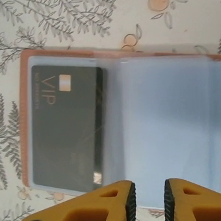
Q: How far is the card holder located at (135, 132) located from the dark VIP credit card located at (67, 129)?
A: Roughly 49 mm
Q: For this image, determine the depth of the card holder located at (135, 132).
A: Roughly 167 mm
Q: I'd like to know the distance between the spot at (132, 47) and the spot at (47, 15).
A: Roughly 70 mm
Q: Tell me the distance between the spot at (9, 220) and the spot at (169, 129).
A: Roughly 161 mm
